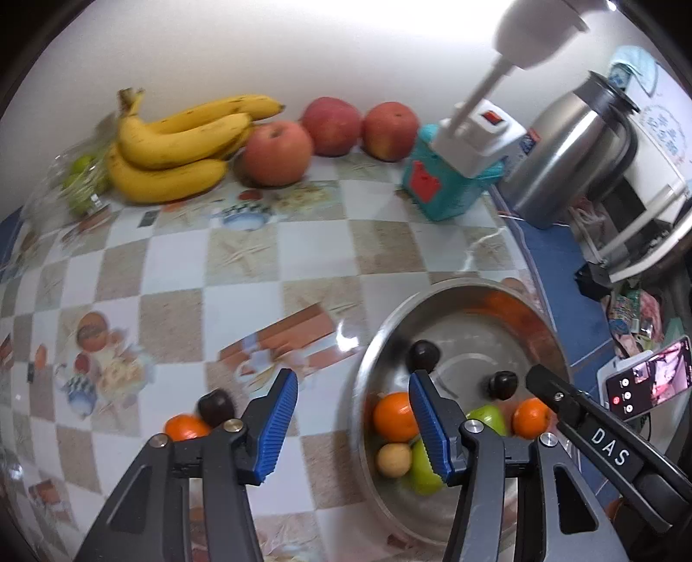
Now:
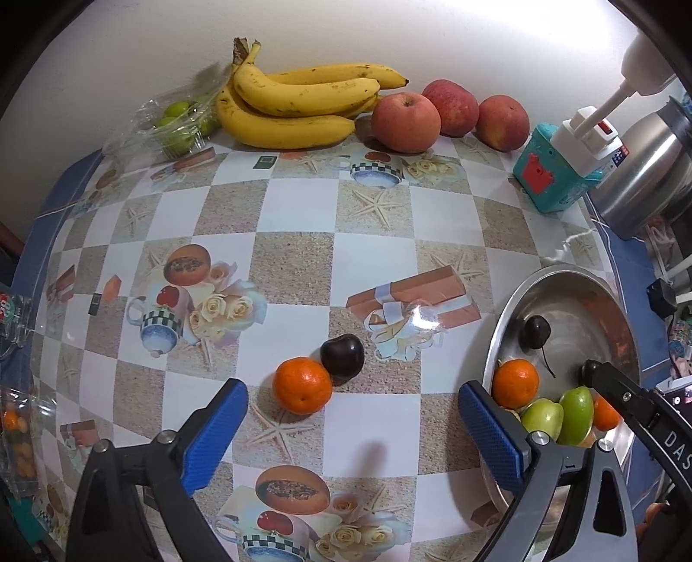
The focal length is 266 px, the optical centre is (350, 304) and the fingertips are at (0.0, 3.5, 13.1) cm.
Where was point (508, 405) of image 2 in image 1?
[395, 439]
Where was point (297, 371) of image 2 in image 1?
[177, 428]
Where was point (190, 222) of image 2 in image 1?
[91, 289]
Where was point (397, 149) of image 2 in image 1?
[269, 184]
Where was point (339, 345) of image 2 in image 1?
[208, 401]
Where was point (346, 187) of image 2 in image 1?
[215, 236]
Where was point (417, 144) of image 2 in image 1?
[285, 176]
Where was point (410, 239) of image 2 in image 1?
[276, 282]
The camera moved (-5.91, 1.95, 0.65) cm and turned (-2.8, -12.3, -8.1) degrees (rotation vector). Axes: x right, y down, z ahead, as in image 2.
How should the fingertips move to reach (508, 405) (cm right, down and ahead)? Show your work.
In image 1: (395, 439)
Lens distortion: too large to triangulate
Depth by eye ≈ 15.1 cm
Right of the camera ≈ 10.9 cm
Down from the camera ≈ 7.0 cm
Offset = (right, down, depth) − fingertips = (10.9, 7.0, 15.1) − (0.0, 3.5, 13.1) = (10.9, 3.5, 2.0) cm
Is that point where the fingertips would close? no
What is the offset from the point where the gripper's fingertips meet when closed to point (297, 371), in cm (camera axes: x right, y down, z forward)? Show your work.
In image 1: (177, 428)
Lens distortion: too large to triangulate
Depth by eye ≈ 14.6 cm
Right of the camera ≈ -3.0 cm
Down from the camera ≈ 3.8 cm
Offset = (right, down, depth) − fingertips = (-3.0, 3.8, 14.6) − (0.0, 3.5, 13.1) = (-3.0, 0.3, 1.5) cm
Is that point where the fingertips would close? maybe
